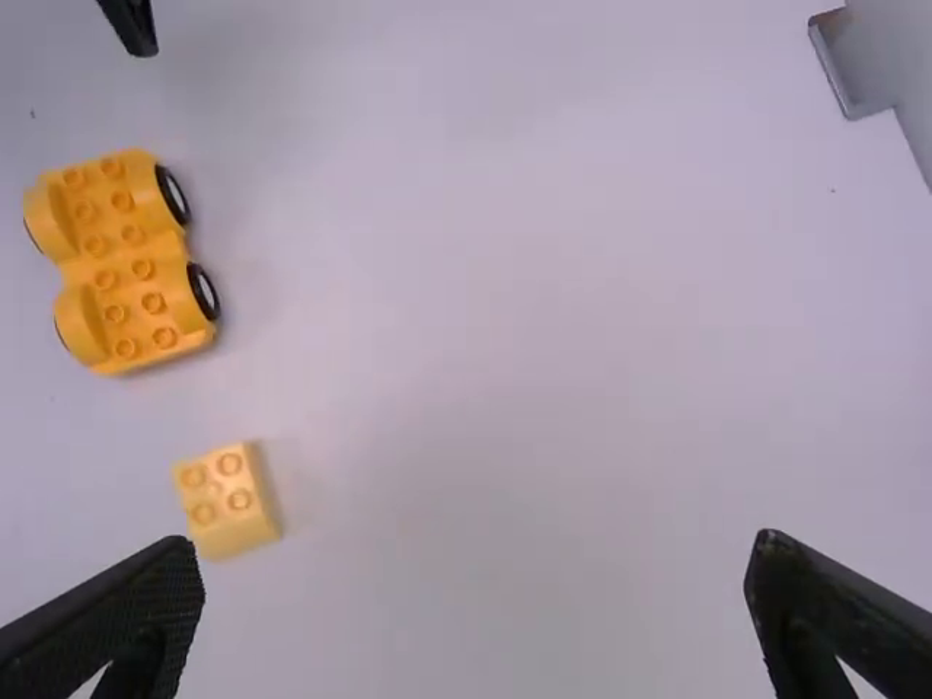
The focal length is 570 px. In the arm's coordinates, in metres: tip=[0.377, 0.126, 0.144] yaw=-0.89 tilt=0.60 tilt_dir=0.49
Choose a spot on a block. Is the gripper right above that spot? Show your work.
Block: at (227, 501)
Spot straight below the gripper: (425, 481)
Gap right in the picture ≈ -0.085 m
Gap up in the picture ≈ -0.005 m
Picture right, in the arm's axes = (cos(yaw), sin(yaw)) = (cos(-0.89), sin(-0.89)) = (0.629, -0.777)
Picture up, in the arm's axes = (-sin(yaw), cos(yaw)) = (0.777, 0.629)
Move = gap right × picture right + gap up × picture up = -0.085 × (0.629, -0.777) + (-0.005) × (0.777, 0.629) = (-0.057, 0.063) m
New position = tip + move = (0.377, 0.126) + (-0.057, 0.063) = (0.320, 0.189) m
Distance to move = √((-0.057)² + 0.063²) = 0.085 m
Lined up (within 0.02 m)? 0.085 ≥ 0.02, so no
